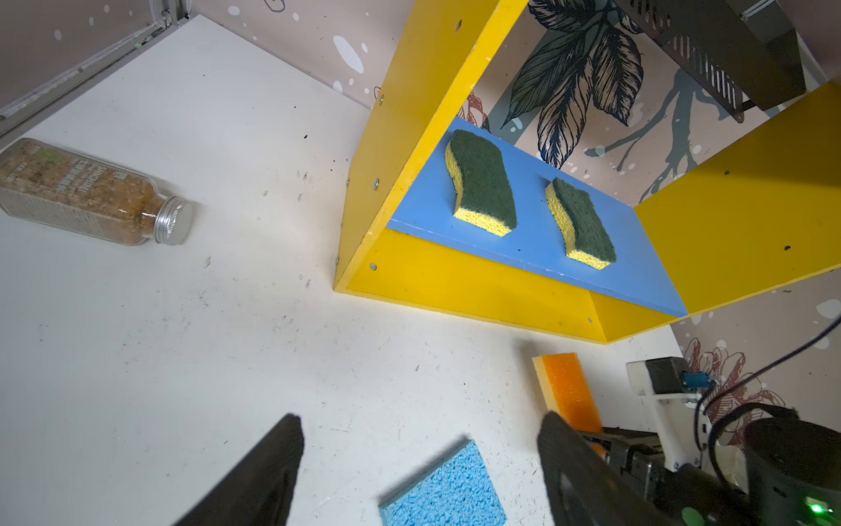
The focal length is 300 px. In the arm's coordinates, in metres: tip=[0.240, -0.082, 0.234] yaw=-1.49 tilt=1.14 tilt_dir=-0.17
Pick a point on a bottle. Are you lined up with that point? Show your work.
Bottle: at (86, 193)
Spot straight below the gripper: (293, 460)
Gap right in the image ≈ -0.204 m
Gap up in the image ≈ 0.163 m
Image right, in the arm's axes = (cos(yaw), sin(yaw)) = (cos(-1.49), sin(-1.49)) = (0.081, -0.997)
Image up, in the arm's axes = (-sin(yaw), cos(yaw)) = (0.997, 0.081)
Move = gap right · image right + gap up · image up = -0.204 · (0.081, -0.997) + 0.163 · (0.997, 0.081) = (0.146, 0.217) m
Goal = tip + move = (0.240, -0.082) + (0.146, 0.217) = (0.386, 0.135) m
Length of the move = √(0.146² + 0.217²) = 0.262 m
Lined up (within 0.02 m)? 0.262 ≥ 0.02, so no
